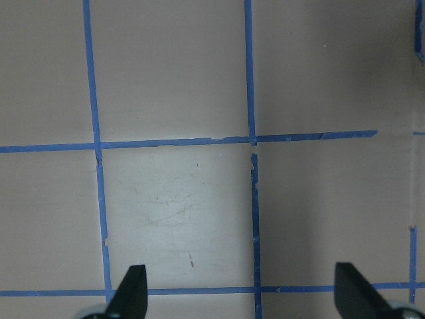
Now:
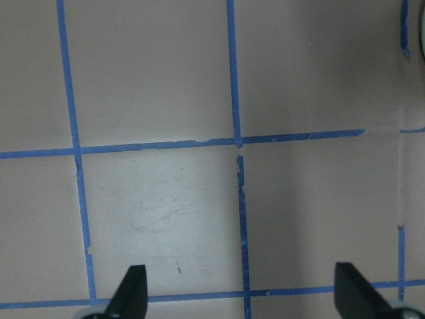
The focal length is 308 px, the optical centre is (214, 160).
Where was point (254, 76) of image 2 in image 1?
[269, 77]
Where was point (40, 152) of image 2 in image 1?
[63, 146]
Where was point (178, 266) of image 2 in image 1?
[191, 260]
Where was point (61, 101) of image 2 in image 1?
[84, 98]
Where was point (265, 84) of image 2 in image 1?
[280, 85]
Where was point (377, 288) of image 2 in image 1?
[386, 288]
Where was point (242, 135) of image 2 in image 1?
[256, 134]
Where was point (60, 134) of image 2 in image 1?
[82, 129]
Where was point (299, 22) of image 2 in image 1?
[314, 25]
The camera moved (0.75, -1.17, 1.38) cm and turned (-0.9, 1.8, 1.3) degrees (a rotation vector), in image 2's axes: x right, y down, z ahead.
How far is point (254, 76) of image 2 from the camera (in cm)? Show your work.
Same point in image 1: (269, 77)
Lens distortion: small
Without the rotation = (269, 77) rotated by (0.9, -1.8, -1.3) degrees = (257, 71)
Disparity in y = 71 - 76 = -5 px, too small to triangulate
Estimated depth ≈ 43.8 cm
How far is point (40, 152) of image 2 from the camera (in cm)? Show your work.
Same point in image 1: (63, 146)
Lens distortion: small
Without the rotation = (63, 146) rotated by (0.9, -1.8, -1.3) degrees = (50, 144)
Disparity in x = 50 - 40 = 10 px
Pixels from centre = 50 - 214 = -164 px
Depth = (focal length × move right - pixels from centre × move ahead) / disparity = (308 × 0.75 - (-164) × 1.38) / 10 = (231 - (-226.32)) / 10 = 457.32 / 10 = 45.7 cm
